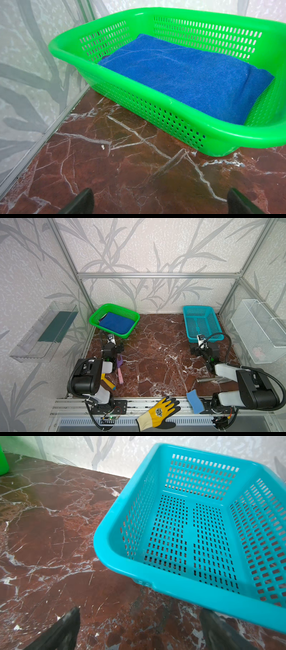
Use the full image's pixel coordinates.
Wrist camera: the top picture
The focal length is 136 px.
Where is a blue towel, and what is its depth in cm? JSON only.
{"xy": [176, 72], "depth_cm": 23.0}
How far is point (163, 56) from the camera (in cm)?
25.8
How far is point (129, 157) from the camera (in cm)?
19.6
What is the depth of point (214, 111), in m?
0.18
